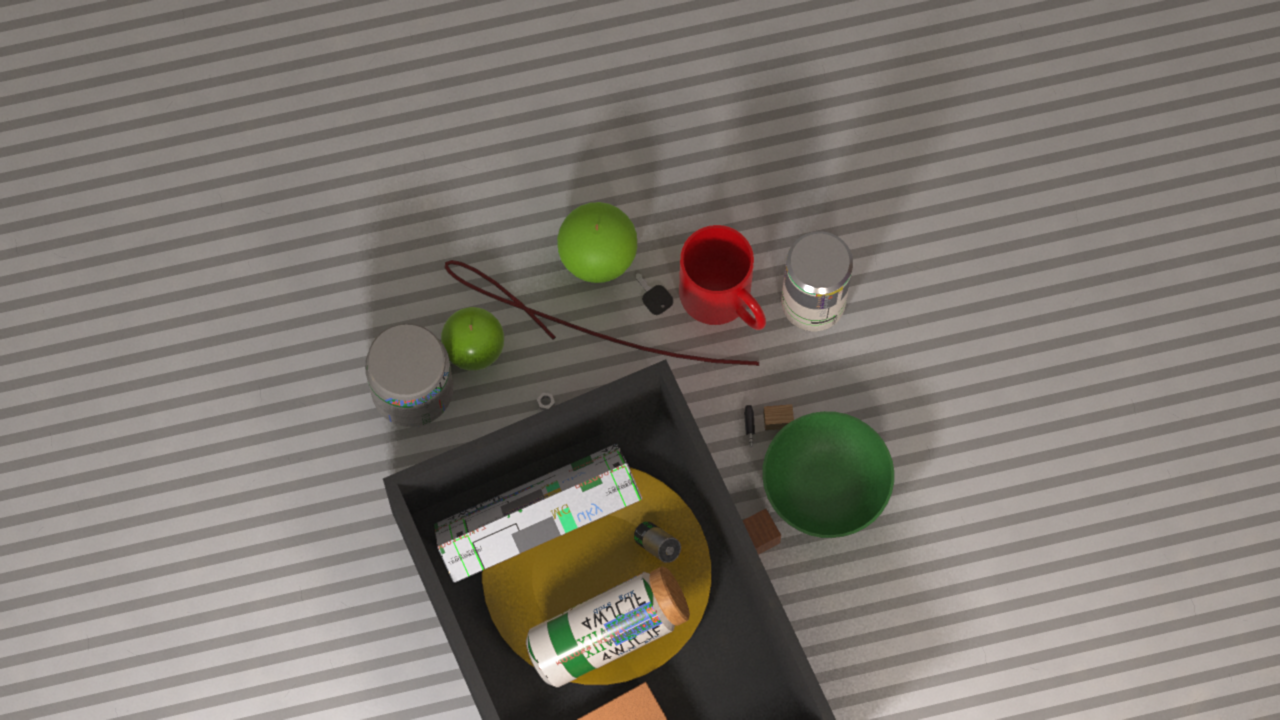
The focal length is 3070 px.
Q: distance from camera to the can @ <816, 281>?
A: 3.02 meters
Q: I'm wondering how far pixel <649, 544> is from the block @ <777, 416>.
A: 0.19 meters
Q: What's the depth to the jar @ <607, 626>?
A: 2.93 meters
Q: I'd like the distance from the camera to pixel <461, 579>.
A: 3.05 meters
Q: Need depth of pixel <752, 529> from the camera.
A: 3.04 meters
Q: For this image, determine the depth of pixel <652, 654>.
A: 3.01 meters
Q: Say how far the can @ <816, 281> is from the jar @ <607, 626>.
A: 0.40 meters
